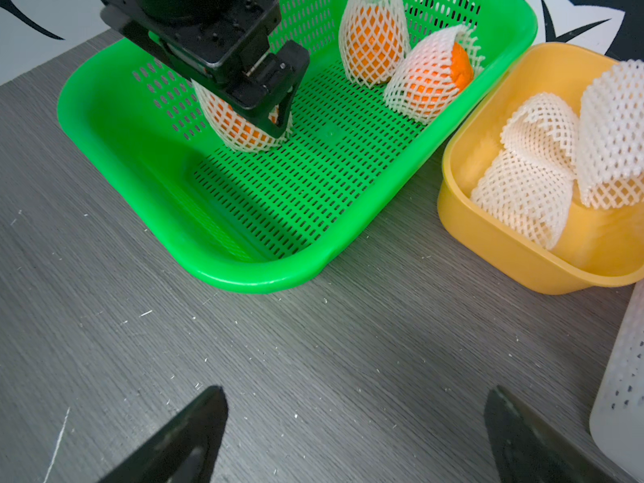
**Question:** Is the green perforated plastic basket seen at (252, 218) farther left than the robot hand?
A. Yes
B. No
**Answer:** A

**Question:** To get to the orange seen at (375, 49) in this view, which way must the green perforated plastic basket seen at (252, 218) slide, left or right?
A. left
B. right
**Answer:** B

**Question:** Direction check: does moving the yellow plastic tub seen at (606, 252) to the orange seen at (375, 49) mean going left or right in the image?
A. right
B. left
**Answer:** B

**Question:** With a forward move of 0.06 metres, do the fingertips end up beyond where they'd be level with the yellow plastic tub seen at (606, 252)?
A. Yes
B. No
**Answer:** B

